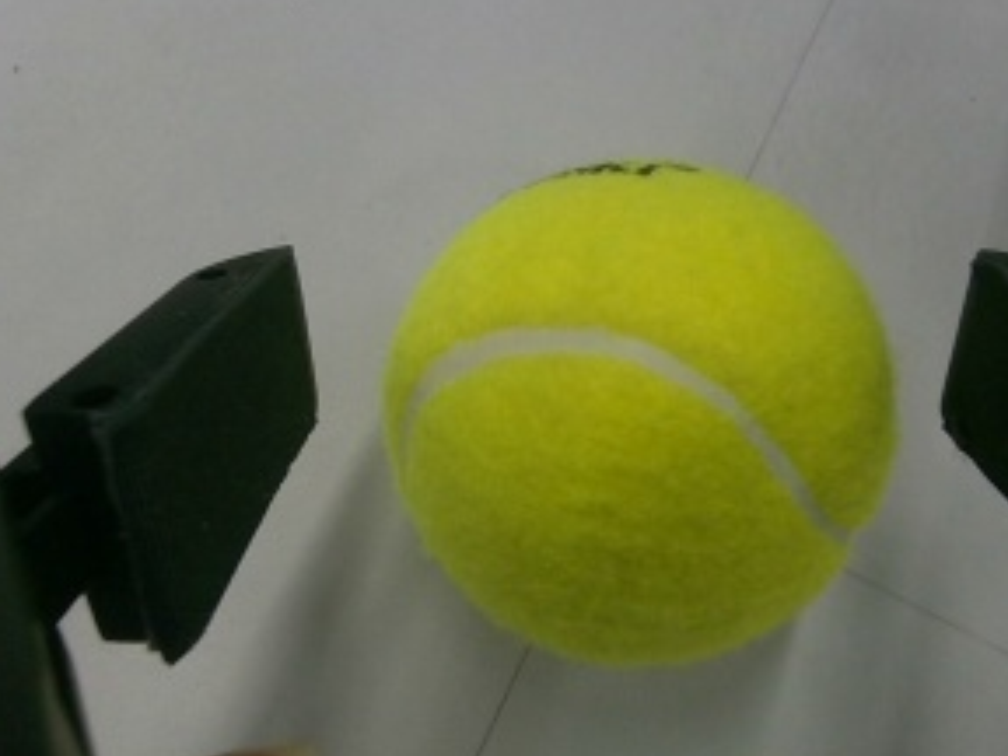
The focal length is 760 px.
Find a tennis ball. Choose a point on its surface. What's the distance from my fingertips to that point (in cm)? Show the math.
Where the fingertips would meet: at (614, 321), depth ≈ 10.8 cm
Tennis ball: at (638, 404), depth ≈ 7.4 cm
Ahead = object depth - fingertip depth = 7.4 - 10.8 = -3.4 cm
Right of the fingertips ≈ 0.1 cm
Down from the fingertips ≈ 1.0 cm
Distance = √(ahead² + right² + down²) = √((-3.4)² + 0.1² + 1.0²) = 3.5 cm
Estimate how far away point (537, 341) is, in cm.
7.7
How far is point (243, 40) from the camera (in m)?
0.16
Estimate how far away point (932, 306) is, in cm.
16.3
